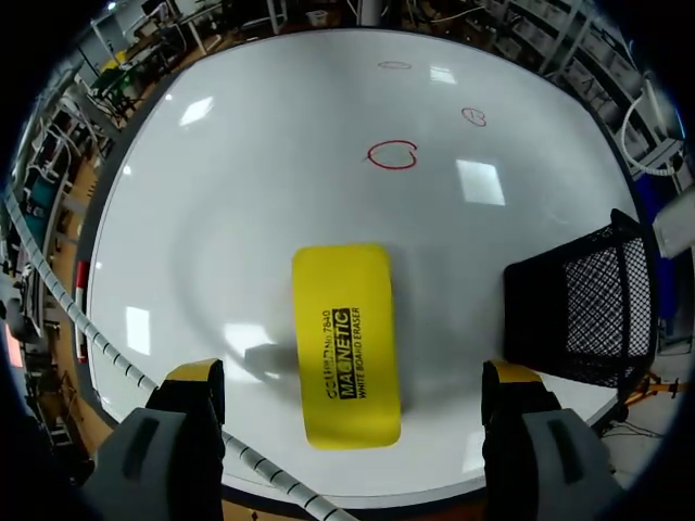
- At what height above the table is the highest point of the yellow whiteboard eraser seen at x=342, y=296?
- Its top is 0.028 metres up.
